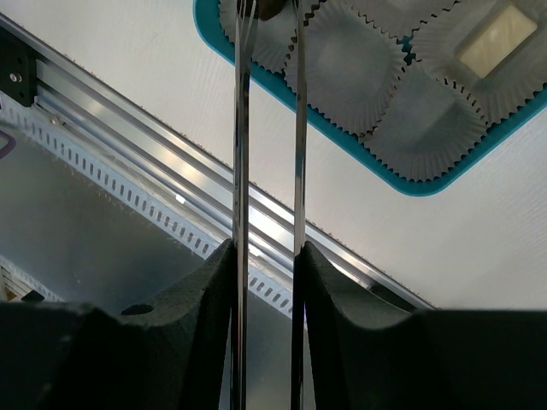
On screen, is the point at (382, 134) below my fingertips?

no

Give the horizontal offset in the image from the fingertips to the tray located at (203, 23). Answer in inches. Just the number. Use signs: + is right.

-1.6

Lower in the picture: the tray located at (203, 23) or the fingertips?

the fingertips

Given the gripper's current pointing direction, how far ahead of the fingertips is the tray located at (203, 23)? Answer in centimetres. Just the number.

13.3

